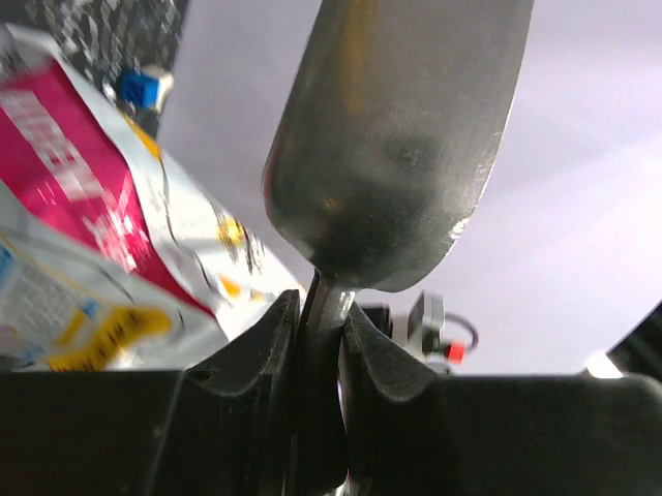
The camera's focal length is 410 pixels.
When the point at 27,405 and the point at 657,222 are compared by camera distance, the farther is the point at 657,222.
In this photo, of the point at 519,101 and the point at 332,271, the more distant one is the point at 519,101.
From the camera's viewpoint, the farther of the point at 174,117 and the point at 409,124 is the point at 174,117.
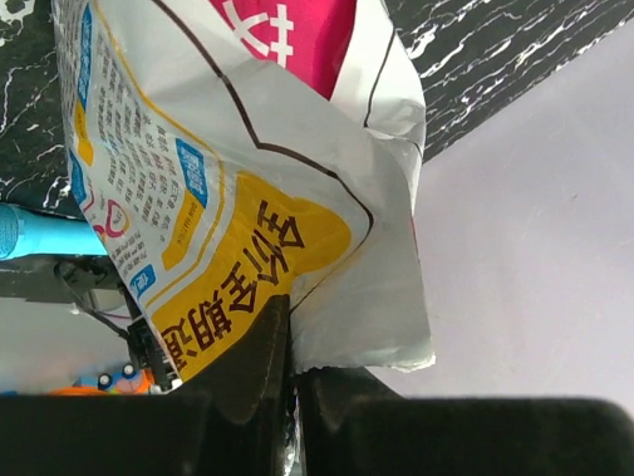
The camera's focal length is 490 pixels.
When the point at 457,78 and the point at 470,246 are compared by camera distance, the farther is the point at 470,246.
In this photo, of the point at 596,35 and the point at 232,271, the more distant one is the point at 596,35.
From the camera's viewpoint, the farther of the point at 196,347 and the point at 296,255 is the point at 196,347.
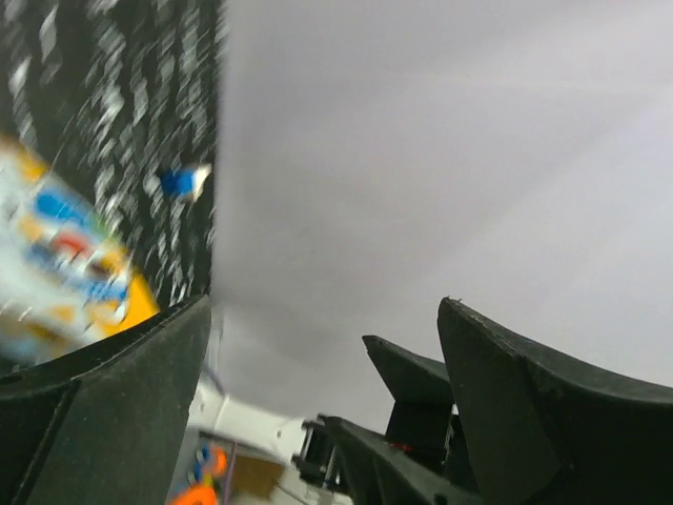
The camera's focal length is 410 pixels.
When the point at 493,329 and the point at 432,177 are compared by camera distance, the farther is the point at 432,177.
In this photo, of the point at 28,121 and the point at 566,99, the more distant one is the point at 566,99.
From the camera's viewpoint, the farther of the point at 294,381 and the point at 593,342 is the point at 294,381.
